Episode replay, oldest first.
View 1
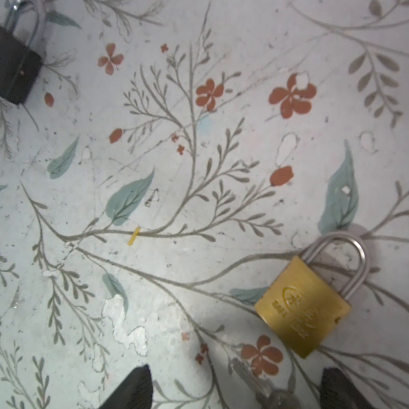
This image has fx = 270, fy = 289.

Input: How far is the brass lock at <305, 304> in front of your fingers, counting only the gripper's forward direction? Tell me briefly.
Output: About 0.9cm.
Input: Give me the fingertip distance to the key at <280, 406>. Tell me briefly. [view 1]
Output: 2.3cm in a straight line.
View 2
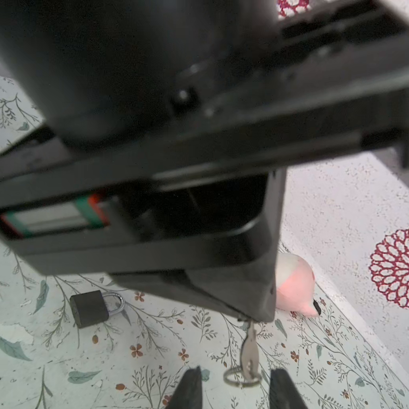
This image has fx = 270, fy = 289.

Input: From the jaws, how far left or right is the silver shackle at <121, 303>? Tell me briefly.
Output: From here, 12.7cm left.
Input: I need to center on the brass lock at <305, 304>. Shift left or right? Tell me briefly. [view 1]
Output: My answer: right.
